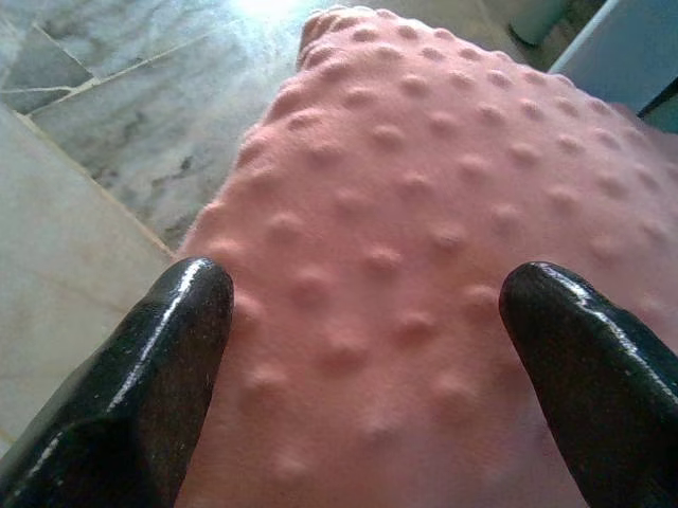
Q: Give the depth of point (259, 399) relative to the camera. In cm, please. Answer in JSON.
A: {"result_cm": 9}
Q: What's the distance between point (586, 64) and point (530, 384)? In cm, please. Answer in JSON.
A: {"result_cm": 18}
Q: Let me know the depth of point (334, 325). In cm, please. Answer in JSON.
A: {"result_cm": 10}
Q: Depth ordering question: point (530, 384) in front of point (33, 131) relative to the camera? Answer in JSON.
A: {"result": true}
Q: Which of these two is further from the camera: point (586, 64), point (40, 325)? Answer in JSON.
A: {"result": "point (40, 325)"}
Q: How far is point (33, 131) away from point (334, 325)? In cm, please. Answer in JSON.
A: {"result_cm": 55}
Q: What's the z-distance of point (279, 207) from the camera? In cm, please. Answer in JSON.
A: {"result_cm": 12}
